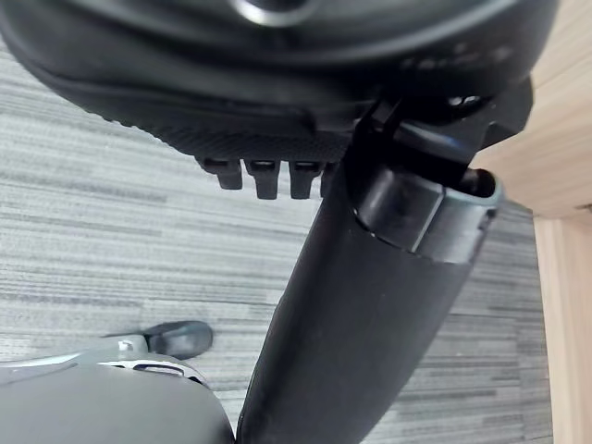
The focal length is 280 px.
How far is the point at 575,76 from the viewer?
18.49 inches

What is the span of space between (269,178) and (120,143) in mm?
598

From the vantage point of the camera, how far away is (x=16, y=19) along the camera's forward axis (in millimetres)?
35

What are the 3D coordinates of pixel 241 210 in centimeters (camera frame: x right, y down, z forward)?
(-14.8, -6.0, 61.9)

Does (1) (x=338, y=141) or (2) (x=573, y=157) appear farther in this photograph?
(2) (x=573, y=157)

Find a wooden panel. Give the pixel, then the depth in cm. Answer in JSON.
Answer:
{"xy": [564, 158], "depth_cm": 62.9}

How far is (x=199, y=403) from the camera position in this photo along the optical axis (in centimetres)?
10.1

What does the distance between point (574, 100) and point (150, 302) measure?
871 mm

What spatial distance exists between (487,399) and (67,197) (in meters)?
1.074

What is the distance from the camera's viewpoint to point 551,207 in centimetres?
82.0

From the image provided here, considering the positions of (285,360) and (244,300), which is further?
(244,300)

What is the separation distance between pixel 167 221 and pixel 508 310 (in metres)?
0.930

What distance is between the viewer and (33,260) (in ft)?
1.605

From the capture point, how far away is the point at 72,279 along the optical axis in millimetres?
503

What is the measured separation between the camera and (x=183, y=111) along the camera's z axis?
5.1 cm

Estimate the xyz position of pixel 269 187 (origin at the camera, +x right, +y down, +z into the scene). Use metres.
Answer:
(-0.018, -0.024, 0.132)

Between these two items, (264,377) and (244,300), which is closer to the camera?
(264,377)

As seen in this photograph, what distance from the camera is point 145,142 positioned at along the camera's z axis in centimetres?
58.1
